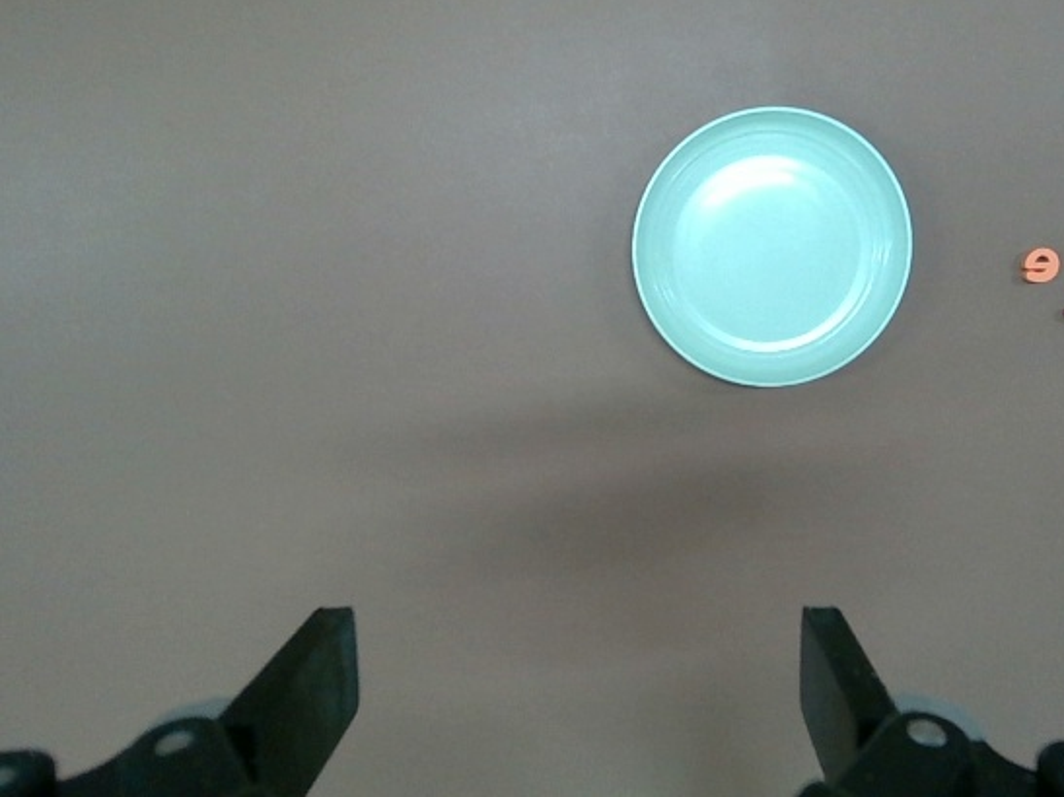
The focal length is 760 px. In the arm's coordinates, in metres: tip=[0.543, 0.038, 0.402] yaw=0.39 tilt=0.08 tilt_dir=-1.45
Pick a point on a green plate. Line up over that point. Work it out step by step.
Green plate: at (773, 247)
Spot straight below the gripper: (626, 334)
Error right in the image ≈ 0.108 m
Error up in the image ≈ 0.064 m
Image right, in the arm's axes = (cos(yaw), sin(yaw)) = (cos(0.39), sin(0.39)) = (0.925, 0.380)
Image up, in the arm's axes = (-sin(yaw), cos(yaw)) = (-0.380, 0.925)
Move = error right × image right + error up × image up = 0.108 × (0.925, 0.380) + 0.064 × (-0.380, 0.925) = (0.076, 0.100) m
Goal = tip + move = (0.543, 0.038) + (0.076, 0.100) = (0.619, 0.138) m
Distance to move = √(0.076² + 0.100²) = 0.126 m
Lined up before moving (within 0.02 m)? 0.126 ≥ 0.02, so no
